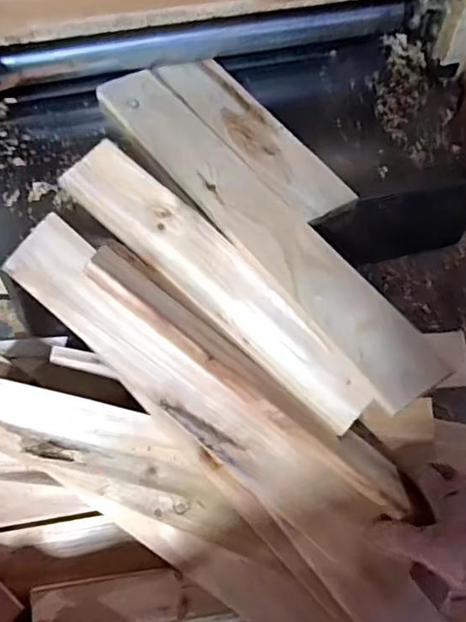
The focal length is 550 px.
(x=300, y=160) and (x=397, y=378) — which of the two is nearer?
(x=397, y=378)

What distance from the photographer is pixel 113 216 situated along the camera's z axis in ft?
1.665

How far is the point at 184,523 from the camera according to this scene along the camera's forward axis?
53.7 centimetres

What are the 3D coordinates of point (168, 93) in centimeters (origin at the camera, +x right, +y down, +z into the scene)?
(-7.3, -24.6, 61.9)

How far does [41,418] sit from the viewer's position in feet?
1.710

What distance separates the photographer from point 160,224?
51.3cm

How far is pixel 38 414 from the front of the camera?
1.716ft

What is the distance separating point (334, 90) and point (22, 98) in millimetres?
369

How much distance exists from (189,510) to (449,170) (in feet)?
1.492

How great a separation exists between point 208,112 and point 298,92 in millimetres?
126

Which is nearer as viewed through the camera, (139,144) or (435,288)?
(139,144)

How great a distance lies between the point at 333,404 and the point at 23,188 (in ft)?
1.224

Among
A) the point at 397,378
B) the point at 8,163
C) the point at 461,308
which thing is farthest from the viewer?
the point at 461,308

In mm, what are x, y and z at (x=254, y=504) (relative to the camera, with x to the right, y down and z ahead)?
(21, 186, 525)

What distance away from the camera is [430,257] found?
859mm

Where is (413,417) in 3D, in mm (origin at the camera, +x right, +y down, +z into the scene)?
(197, 116, 607)

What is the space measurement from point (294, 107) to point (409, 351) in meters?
0.335

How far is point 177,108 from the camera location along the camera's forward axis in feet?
1.993

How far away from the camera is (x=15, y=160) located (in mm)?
571

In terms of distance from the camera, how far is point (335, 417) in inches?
20.18

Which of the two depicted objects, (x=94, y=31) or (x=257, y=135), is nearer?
(x=94, y=31)

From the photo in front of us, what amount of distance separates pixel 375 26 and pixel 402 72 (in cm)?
6.7

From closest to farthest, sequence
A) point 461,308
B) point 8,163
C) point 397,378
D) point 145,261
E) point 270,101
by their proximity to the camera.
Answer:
point 397,378 < point 145,261 < point 8,163 < point 270,101 < point 461,308
